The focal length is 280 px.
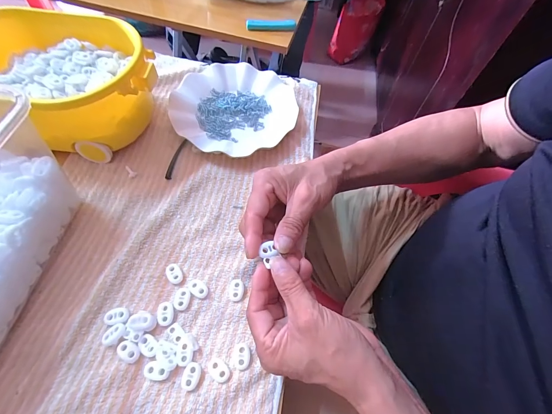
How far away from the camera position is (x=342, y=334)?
215 millimetres

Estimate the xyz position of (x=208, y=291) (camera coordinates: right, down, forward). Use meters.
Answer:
(-0.072, 0.091, 0.296)

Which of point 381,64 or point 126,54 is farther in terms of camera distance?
point 381,64

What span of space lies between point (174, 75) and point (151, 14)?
0.681ft

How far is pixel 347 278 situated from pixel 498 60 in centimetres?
39.9

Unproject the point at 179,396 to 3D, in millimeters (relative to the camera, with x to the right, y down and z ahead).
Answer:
(-87, 171, 251)

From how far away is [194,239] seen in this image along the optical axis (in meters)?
0.33

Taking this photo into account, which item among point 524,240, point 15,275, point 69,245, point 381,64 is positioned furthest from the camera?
point 381,64

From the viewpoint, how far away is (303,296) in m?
0.23

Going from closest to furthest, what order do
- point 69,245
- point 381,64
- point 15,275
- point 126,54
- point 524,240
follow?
point 524,240 → point 15,275 → point 69,245 → point 126,54 → point 381,64

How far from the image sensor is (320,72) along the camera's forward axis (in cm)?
132.2

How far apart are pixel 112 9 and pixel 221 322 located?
0.65 m

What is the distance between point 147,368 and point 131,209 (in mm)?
176

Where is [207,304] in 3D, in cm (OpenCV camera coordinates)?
(-7.2, 10.2, 29.1)

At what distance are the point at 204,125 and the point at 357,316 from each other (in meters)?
0.34

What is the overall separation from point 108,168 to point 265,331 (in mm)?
291

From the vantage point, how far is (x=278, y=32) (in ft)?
1.86

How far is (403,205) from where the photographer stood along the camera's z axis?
0.43 m

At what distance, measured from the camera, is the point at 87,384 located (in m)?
0.25

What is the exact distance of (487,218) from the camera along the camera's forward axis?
10.23 inches

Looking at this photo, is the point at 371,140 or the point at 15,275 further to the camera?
the point at 371,140

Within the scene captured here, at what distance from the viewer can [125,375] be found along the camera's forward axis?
10.07 inches

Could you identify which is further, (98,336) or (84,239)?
(84,239)
